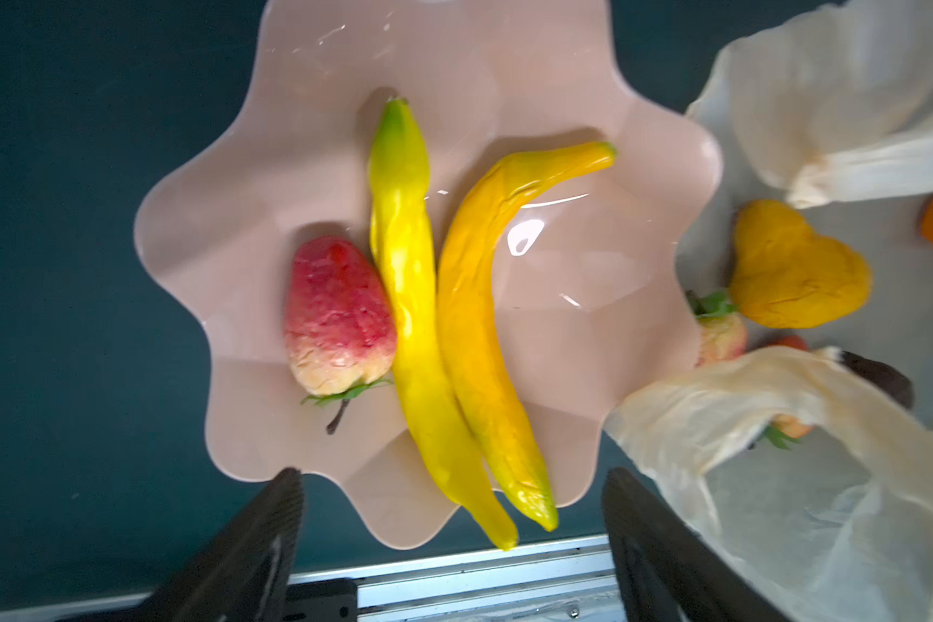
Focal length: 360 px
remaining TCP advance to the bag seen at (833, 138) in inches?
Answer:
about 2.4 inches
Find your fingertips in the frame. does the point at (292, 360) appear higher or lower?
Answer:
higher
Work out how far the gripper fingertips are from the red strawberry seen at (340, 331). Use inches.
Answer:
about 3.4 inches
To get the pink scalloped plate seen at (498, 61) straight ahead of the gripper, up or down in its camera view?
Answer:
up
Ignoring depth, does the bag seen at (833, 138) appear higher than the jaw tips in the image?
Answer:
yes
